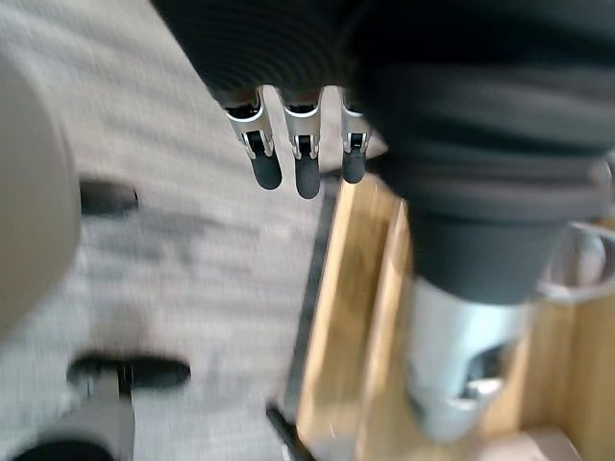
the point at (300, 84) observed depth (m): 0.07
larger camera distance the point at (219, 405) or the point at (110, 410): point at (219, 405)
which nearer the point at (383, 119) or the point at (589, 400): point at (383, 119)
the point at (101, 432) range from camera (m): 0.29
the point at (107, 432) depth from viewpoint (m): 0.30
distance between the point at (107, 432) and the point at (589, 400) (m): 0.58
